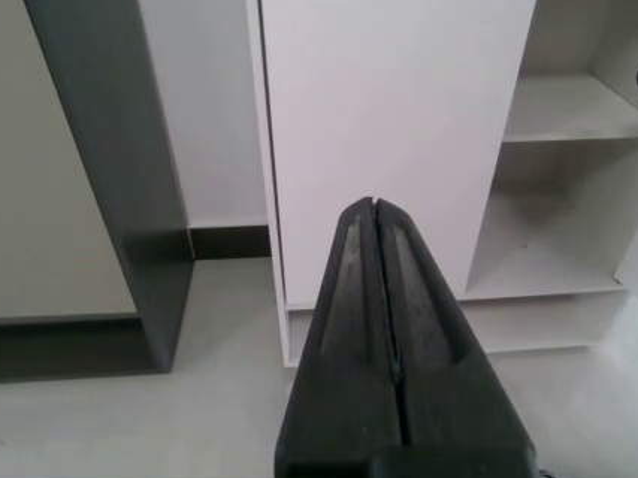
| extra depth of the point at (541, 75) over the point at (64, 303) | 7.0 centimeters. |
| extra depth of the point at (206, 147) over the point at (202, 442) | 10.2 centimeters. |
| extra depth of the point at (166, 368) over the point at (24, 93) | 18.9 centimeters. |
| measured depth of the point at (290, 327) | 48.6 centimeters. |
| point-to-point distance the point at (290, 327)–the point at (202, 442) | 13.1 centimeters. |
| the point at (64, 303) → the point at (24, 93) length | 19.1 centimeters. |
